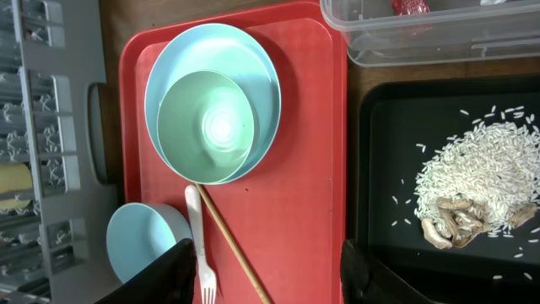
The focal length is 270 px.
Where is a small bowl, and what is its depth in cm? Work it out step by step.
Position in the image: (147, 228)
Edge pixels: (108, 254), (175, 209)
Apparent size = √((175 − 108)² + (254 − 209)²) = 81 px
Physical size ≈ 11.0 cm
Depth = focal length × physical size ÷ apparent size = 270 × 11.0 ÷ 81 = 36.7 cm
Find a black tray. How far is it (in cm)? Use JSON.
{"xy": [411, 115], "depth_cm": 26.0}
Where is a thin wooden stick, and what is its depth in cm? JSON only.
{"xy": [250, 271], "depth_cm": 33.4}
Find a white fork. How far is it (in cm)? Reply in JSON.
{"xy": [207, 274], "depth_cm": 35.4}
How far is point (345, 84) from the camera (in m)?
0.268
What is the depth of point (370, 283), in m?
0.068
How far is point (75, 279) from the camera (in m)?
0.355
